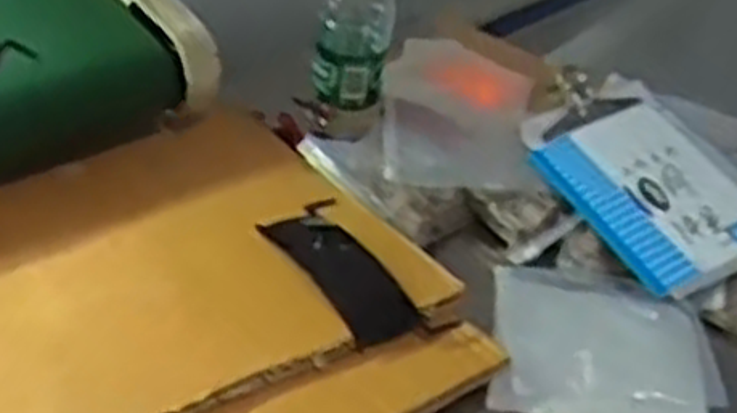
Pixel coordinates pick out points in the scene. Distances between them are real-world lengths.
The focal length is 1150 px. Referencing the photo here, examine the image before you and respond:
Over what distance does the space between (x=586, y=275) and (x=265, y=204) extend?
264 mm

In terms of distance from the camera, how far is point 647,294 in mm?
908

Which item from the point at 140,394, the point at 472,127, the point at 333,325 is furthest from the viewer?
the point at 472,127

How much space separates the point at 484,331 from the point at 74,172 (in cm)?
35.9

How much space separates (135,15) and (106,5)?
38 mm

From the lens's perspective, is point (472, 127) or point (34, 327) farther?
point (472, 127)

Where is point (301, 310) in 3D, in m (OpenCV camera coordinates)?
(-0.049, 0.075, 0.827)

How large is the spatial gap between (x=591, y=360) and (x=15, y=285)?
1.321 ft

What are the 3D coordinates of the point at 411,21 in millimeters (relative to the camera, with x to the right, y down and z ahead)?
(48, -203, 1262)

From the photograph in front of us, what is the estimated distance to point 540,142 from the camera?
3.261ft

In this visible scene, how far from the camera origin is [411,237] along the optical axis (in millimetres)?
922

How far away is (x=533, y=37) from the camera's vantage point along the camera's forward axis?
254.8cm

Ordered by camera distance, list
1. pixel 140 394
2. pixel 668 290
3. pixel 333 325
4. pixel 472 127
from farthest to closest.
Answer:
1. pixel 472 127
2. pixel 668 290
3. pixel 333 325
4. pixel 140 394

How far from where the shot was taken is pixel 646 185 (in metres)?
0.963

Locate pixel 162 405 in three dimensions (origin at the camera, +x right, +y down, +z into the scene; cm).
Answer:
(-13.1, 12.7, 72.7)

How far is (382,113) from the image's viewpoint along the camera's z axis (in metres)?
1.039

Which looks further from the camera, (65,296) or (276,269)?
(276,269)

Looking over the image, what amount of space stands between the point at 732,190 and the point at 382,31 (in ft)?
1.063

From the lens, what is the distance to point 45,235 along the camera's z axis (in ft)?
3.070

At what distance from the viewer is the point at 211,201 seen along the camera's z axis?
0.934 m

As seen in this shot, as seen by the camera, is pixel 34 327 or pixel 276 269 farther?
pixel 276 269

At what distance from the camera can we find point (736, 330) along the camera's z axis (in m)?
0.896

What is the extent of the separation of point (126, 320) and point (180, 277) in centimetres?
6.8
